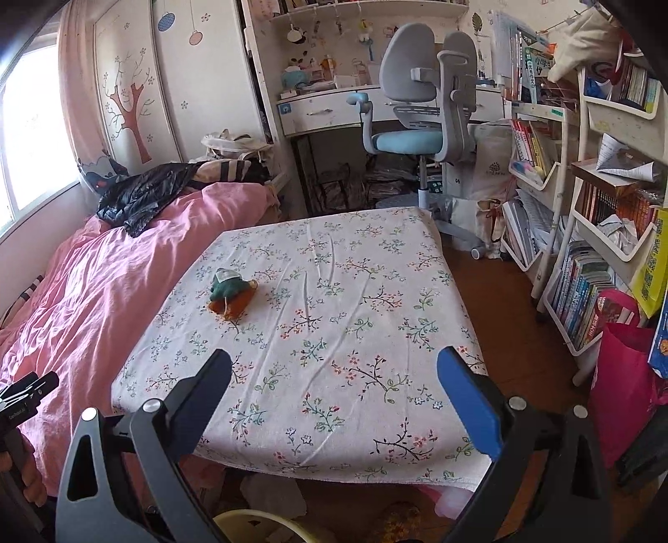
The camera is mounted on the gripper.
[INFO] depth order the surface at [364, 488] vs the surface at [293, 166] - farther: The surface at [293, 166].
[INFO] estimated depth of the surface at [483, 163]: 81.4 centimetres.
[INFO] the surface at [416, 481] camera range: 18.6 centimetres.
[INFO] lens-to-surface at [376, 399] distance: 22.4 centimetres.
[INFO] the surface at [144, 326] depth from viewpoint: 37.4 centimetres.
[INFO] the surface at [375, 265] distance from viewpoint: 40.3 centimetres.
